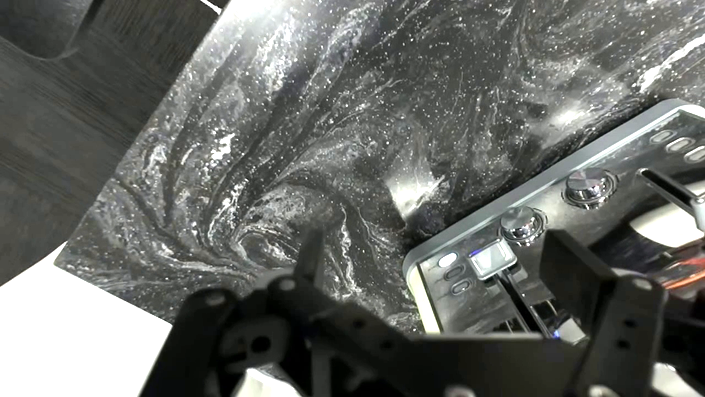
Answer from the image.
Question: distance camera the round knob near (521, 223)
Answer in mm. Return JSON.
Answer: {"estimate_mm": 313}

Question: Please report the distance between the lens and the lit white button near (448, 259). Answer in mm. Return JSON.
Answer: {"estimate_mm": 348}

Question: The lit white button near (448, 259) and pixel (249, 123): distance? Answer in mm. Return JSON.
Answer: {"estimate_mm": 200}

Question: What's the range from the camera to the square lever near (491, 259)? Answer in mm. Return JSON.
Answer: {"estimate_mm": 299}

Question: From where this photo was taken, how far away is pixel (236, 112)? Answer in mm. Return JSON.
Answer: {"estimate_mm": 315}

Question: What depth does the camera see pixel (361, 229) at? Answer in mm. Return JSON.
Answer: {"estimate_mm": 376}

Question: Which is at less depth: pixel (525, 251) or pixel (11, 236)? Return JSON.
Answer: {"estimate": "pixel (525, 251)"}

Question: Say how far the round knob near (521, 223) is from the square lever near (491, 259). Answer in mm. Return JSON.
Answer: {"estimate_mm": 41}

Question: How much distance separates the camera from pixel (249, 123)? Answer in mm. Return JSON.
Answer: {"estimate_mm": 320}

